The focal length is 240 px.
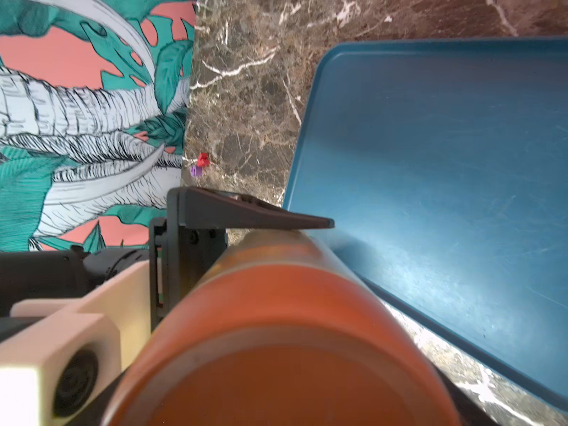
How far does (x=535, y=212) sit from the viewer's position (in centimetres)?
22.1

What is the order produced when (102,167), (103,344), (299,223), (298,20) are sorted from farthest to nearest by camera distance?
(102,167)
(298,20)
(299,223)
(103,344)

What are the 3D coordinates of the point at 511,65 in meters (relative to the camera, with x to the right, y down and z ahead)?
(0.206, -0.125, 0.228)

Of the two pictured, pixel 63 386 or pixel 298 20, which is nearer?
pixel 63 386

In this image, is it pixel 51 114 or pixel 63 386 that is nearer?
pixel 63 386

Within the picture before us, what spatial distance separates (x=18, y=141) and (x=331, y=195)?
1.931ft

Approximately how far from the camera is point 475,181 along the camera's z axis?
24.7 cm

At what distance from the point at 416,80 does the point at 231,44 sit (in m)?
0.36

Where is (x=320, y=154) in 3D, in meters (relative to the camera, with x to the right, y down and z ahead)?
(0.052, -0.080, 0.358)

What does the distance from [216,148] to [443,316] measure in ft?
1.58

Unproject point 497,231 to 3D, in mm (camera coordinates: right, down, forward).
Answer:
(205, 17, 238)

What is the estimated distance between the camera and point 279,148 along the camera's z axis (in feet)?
1.35

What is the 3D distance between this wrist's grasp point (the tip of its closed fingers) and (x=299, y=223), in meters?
0.06

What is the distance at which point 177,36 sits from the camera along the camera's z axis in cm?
58.1

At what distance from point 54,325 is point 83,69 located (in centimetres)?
60.2

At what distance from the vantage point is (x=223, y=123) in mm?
506

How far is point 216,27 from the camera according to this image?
500 mm

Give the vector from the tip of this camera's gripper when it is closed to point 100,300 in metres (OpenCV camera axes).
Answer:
(-0.073, -0.019, 0.001)

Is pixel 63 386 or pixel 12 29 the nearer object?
pixel 63 386

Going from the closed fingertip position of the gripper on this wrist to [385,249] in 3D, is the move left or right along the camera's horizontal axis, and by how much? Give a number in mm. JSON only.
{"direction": "right", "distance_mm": 131}

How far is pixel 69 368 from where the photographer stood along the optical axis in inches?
2.70

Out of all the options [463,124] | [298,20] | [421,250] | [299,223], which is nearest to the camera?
[299,223]

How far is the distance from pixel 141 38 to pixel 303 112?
1.441ft

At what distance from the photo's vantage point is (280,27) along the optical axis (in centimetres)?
39.5

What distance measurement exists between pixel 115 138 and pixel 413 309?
0.67 meters

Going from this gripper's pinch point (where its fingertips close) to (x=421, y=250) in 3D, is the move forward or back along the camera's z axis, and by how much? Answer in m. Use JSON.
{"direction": "forward", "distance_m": 0.187}

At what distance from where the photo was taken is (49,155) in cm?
47.3
